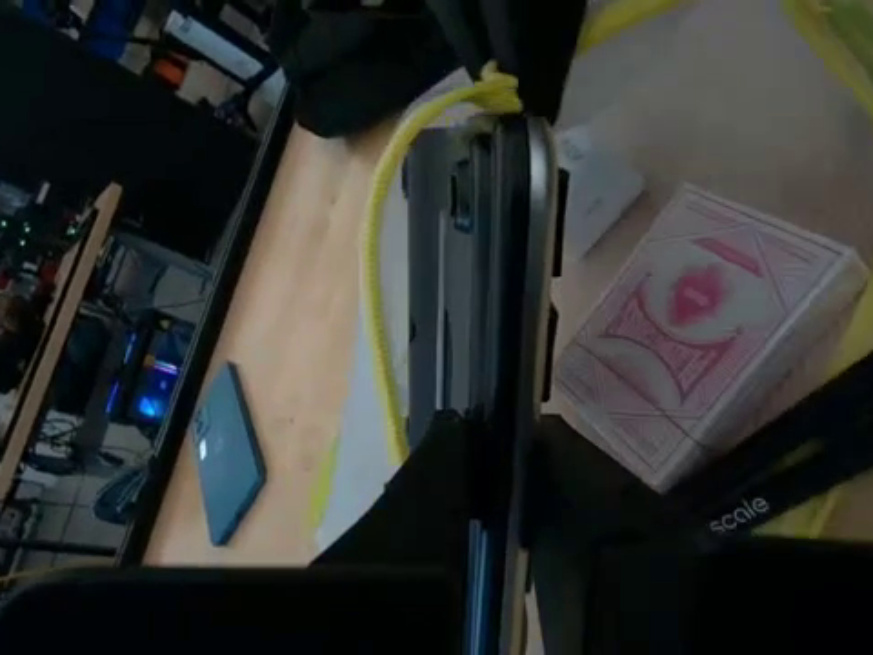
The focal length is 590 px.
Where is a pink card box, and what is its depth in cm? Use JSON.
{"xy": [713, 328], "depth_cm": 20.0}
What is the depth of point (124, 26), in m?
3.397
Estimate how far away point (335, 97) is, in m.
0.471
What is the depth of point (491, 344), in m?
0.090
